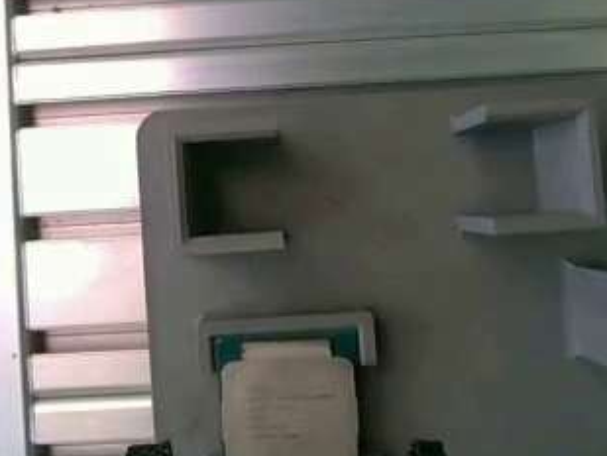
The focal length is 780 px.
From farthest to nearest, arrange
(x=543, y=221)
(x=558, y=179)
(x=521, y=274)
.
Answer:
(x=521, y=274) → (x=558, y=179) → (x=543, y=221)

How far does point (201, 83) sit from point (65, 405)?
12.3 cm

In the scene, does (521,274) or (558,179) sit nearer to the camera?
(558,179)

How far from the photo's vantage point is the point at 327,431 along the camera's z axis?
255 millimetres

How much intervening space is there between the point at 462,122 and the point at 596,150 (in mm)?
43

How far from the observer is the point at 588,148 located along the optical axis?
0.231m

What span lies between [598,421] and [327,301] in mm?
100

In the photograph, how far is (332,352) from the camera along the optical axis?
0.258 m

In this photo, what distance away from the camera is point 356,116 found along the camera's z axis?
26.7 centimetres

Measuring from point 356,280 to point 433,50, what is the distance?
8.5 cm

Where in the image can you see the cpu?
(291, 419)

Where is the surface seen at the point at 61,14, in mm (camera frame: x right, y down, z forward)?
(-86, -76, 267)

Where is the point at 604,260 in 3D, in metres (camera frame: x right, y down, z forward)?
(0.101, 0.011, 0.274)

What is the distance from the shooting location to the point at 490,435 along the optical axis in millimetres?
274

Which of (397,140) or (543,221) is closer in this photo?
(543,221)

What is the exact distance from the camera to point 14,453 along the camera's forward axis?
272 mm

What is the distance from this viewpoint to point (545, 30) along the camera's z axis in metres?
0.276

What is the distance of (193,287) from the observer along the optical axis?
0.266 meters
